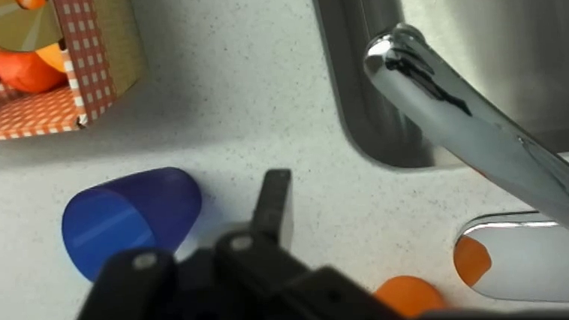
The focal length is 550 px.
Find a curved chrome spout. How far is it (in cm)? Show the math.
Position in the image: (460, 121)
Edges: (462, 158), (501, 112)
Span in the image = √((501 - 462)² + (158 - 112)²) = 60 px
Real span ≈ 2.4 cm
Distance from the camera = focal length · real span / span in the image = 550 · 2.4 / 60 = 22.0 cm
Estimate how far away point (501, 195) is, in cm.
36.1
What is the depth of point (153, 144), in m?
0.435
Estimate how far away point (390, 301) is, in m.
0.366
